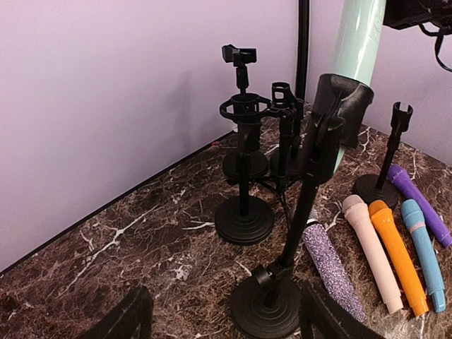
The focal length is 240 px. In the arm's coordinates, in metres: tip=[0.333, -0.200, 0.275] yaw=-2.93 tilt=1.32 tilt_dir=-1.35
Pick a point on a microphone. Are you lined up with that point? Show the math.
Microphone: pixel (355, 210)
Spot straight below the gripper: below the picture
Offset right in the picture: about 0.227 m
Offset up in the picture: about 0.221 m
Picture right, in the arm's axes = (cos(yaw), sin(yaw)) = (cos(-2.93), sin(-2.93)) = (-0.978, -0.210)
Picture up, in the arm's axes = (-sin(yaw), cos(yaw)) = (0.210, -0.978)
Move = offset right * picture right + offset up * picture up = 0.227 * (-0.978, -0.210) + 0.221 * (0.210, -0.978) = (-0.176, -0.264) m
New position = tip + move = (0.333, -0.200) + (-0.176, -0.264) = (0.157, -0.464) m
Distance to move = sqrt((-0.176)^2 + (-0.264)^2) = 0.317 m
Lined up (within 0.02 m)? 0.317 >= 0.02, so no
